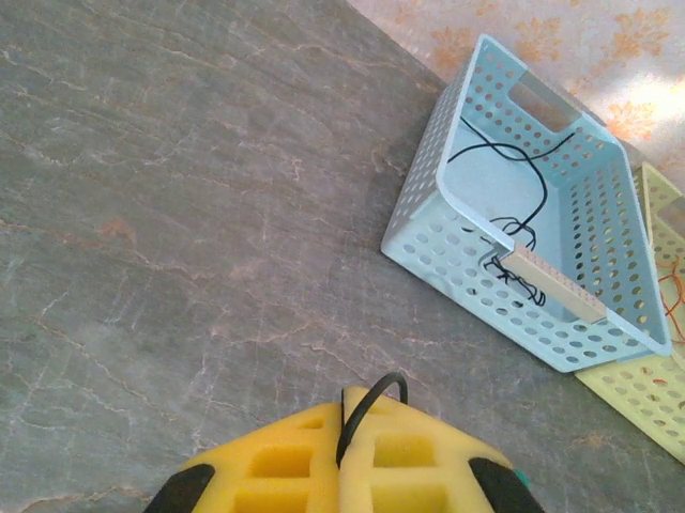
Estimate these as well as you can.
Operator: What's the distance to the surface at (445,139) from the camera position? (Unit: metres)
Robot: 0.293m.
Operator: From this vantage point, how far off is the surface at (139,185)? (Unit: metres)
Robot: 0.256m.
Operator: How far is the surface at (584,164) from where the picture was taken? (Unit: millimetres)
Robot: 487mm.
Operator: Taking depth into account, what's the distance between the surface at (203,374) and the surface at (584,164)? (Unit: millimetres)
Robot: 479mm.
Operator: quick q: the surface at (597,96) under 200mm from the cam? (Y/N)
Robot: N.
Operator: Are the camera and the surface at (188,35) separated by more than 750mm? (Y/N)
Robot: N.
